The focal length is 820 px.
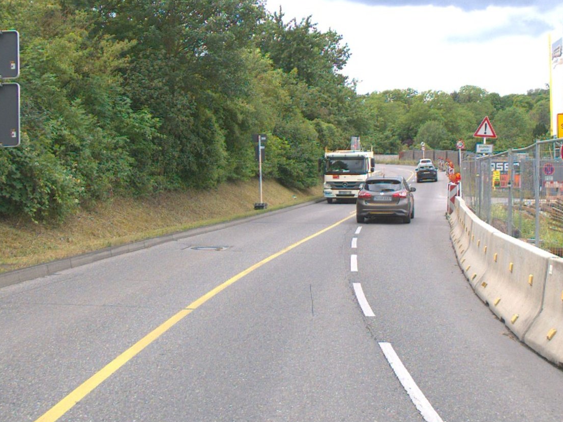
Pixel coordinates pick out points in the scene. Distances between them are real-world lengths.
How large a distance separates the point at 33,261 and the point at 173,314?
187 inches

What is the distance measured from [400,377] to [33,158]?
11.9 m

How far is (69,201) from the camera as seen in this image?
1932 cm

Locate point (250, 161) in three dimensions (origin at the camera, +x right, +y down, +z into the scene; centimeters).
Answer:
(-145, -220, 3859)

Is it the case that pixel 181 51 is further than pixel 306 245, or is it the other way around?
pixel 181 51

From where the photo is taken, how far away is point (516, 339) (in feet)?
27.2

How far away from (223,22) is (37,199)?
1066 centimetres

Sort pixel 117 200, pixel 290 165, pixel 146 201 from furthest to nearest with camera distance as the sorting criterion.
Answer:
pixel 290 165, pixel 146 201, pixel 117 200

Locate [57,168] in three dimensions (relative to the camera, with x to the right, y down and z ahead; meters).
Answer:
(-4.91, -0.89, 17.84)

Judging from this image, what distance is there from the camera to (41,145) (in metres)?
17.5

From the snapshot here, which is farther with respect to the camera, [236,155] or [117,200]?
[236,155]

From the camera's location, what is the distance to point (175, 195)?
28.1 metres

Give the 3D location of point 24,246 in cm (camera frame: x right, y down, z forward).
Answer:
(-495, 65, 1567)

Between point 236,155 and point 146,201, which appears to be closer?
point 146,201

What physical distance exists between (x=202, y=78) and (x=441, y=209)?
12.2 m

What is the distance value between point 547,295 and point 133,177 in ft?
59.2

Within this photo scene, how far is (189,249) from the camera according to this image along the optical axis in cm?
1731

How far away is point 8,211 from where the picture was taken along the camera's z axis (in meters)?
16.9

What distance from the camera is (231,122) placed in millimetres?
33562

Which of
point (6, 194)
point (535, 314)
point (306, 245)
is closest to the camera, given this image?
point (535, 314)

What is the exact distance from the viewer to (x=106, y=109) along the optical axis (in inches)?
894

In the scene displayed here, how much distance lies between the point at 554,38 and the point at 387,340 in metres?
40.2

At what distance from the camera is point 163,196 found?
26.9 m
